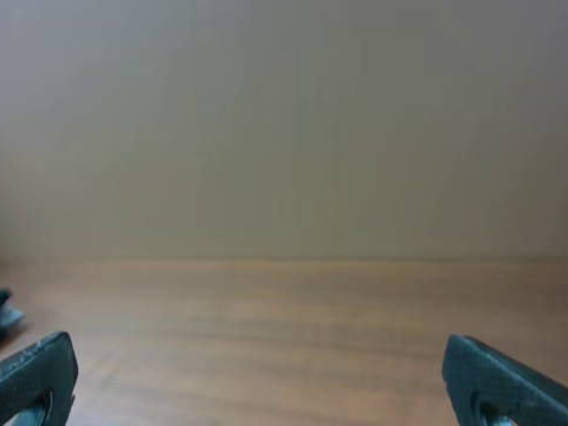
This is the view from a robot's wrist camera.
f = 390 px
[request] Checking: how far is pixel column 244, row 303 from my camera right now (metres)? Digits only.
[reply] 0.574
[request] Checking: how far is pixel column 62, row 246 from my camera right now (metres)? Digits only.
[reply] 0.844
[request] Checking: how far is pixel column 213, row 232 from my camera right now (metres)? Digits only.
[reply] 0.709
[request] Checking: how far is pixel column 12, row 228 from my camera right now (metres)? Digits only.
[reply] 0.870
